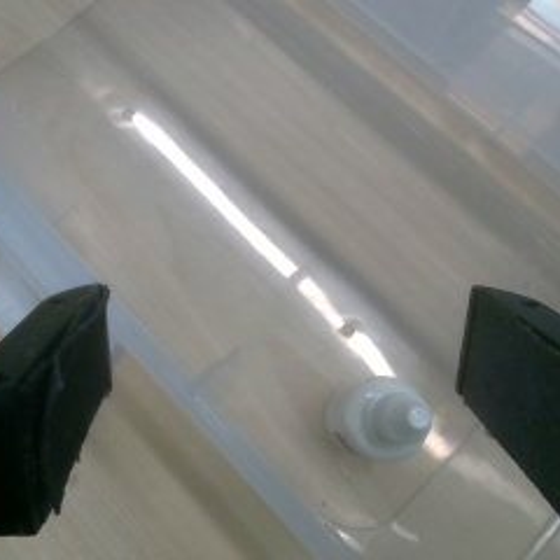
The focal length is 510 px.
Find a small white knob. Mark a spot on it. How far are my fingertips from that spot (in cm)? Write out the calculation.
Where the fingertips would meet: pixel (277, 309), depth: about 11.2 cm
Small white knob: pixel (381, 423), depth: about 16.9 cm
Forward = object depth - fingertip depth = 16.9 - 11.2 = 5.7 cm
Right of the fingertips: about 3.9 cm
Down from the fingertips: about 4.2 cm
Total distance = sqrt(forward^2 + right^2 + down^2) = sqrt(5.7^2 + 3.9^2 + 4.2^2) = 8.1 cm
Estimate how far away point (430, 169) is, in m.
0.265
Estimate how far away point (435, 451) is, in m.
0.230
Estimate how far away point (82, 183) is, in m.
0.264
